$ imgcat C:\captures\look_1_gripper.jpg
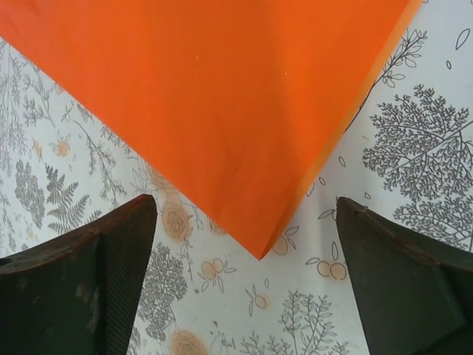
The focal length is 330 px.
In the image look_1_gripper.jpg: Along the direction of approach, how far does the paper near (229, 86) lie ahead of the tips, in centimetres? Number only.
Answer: 8.2
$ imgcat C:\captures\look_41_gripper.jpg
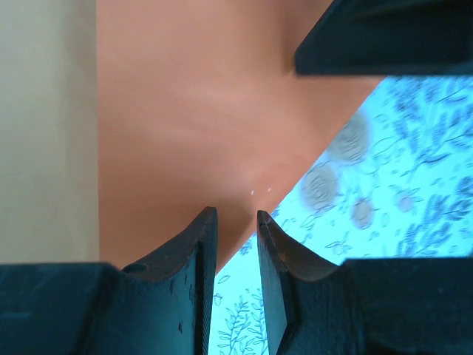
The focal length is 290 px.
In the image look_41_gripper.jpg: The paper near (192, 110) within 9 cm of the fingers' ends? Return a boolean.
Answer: True
